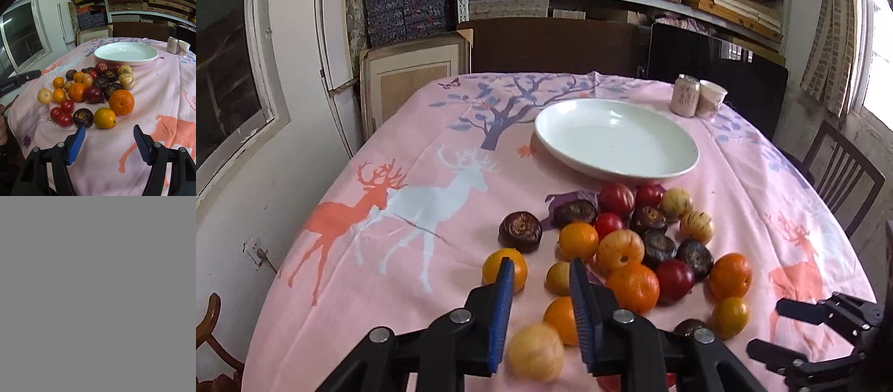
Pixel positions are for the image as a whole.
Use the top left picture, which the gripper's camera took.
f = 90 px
### How far is the yellow fruit at pixel <104, 118> from where the picture was taken?
Maybe 145 millimeters.

### What does the yellow fruit at pixel <104, 118> measure across?
It measures about 38 millimeters.

### The pink tablecloth at pixel <169, 90> vs the white plate at pixel <139, 61>, which is nearer the lens?
The pink tablecloth, it seems.

